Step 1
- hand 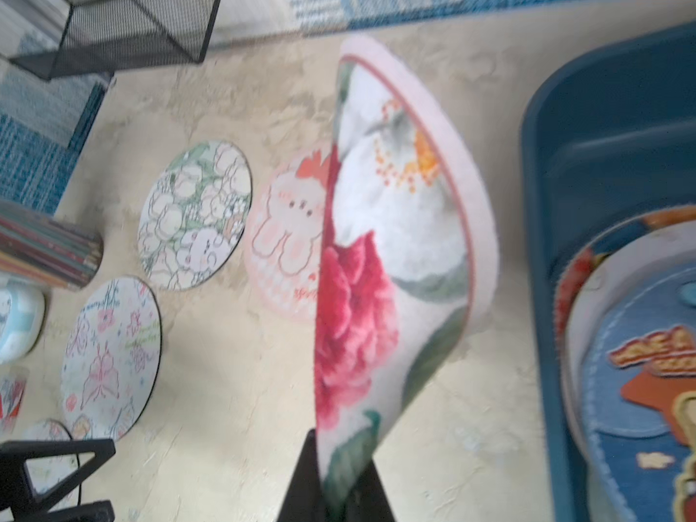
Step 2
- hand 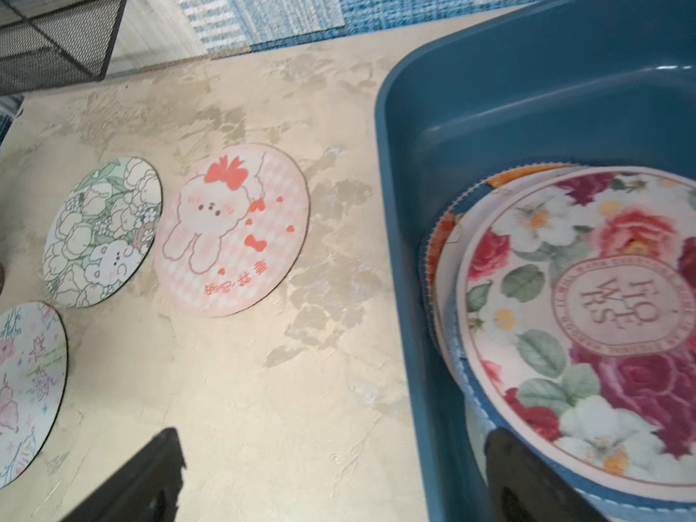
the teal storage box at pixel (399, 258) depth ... 19.7 centimeters
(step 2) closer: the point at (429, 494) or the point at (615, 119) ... the point at (429, 494)
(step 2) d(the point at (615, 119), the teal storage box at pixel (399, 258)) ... 20.9 centimeters
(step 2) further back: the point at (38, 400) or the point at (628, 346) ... the point at (38, 400)
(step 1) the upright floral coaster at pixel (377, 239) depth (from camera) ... 7.0 centimeters
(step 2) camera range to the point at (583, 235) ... 21.7 centimeters
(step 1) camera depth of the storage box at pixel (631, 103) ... 22.3 centimeters
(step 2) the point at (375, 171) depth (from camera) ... 30.9 centimeters
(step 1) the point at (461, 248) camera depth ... 6.7 centimeters
